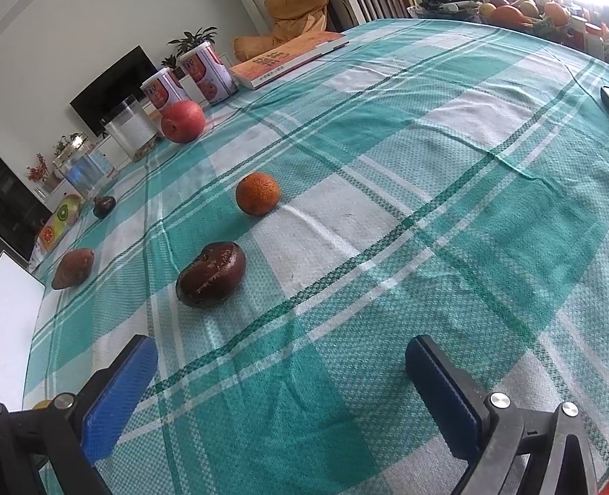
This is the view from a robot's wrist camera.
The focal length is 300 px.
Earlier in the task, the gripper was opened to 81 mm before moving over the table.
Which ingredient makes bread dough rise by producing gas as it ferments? Yeast
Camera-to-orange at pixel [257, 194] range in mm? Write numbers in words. One hundred ninety-eight millimetres.
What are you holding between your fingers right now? Nothing, the gripper is empty.
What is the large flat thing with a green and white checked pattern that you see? It is a tablecloth covering the table.
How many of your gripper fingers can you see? I can see two gripper fingers.
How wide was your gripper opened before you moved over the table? It was opened to 81 mm.
